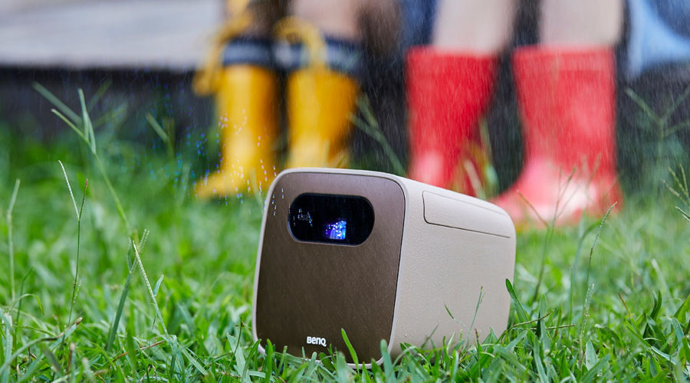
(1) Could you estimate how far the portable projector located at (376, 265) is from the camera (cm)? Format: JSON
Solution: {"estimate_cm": 76.9}
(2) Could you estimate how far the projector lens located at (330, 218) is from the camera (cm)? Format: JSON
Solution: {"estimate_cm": 79.5}
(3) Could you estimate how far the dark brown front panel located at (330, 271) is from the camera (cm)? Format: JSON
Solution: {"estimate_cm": 78.4}
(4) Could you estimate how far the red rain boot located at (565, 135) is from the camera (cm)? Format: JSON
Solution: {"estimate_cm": 153.6}
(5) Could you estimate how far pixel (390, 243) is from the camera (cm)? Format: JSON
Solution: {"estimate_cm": 76.7}
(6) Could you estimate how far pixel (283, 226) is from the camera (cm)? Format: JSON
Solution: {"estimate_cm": 80.3}
